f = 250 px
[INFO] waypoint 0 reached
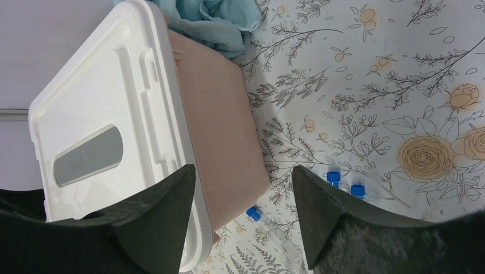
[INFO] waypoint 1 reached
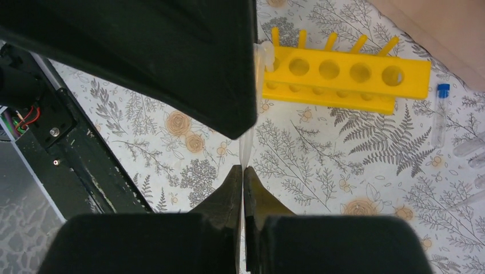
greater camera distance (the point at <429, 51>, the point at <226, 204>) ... The point at <429, 51>.
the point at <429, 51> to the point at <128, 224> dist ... 413 millimeters.
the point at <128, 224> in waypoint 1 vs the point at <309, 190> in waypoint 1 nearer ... The point at <128, 224> in waypoint 1.
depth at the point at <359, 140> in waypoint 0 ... 242 millimeters.
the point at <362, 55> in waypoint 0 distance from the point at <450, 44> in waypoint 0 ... 66 millimeters.
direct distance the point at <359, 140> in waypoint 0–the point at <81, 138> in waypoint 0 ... 275 millimeters.
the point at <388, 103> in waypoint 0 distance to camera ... 225 millimeters.
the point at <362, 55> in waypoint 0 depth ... 235 millimeters.
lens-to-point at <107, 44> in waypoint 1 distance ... 61 millimeters.
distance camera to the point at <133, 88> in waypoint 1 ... 67 millimeters.
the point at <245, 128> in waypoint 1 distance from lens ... 86 millimeters.
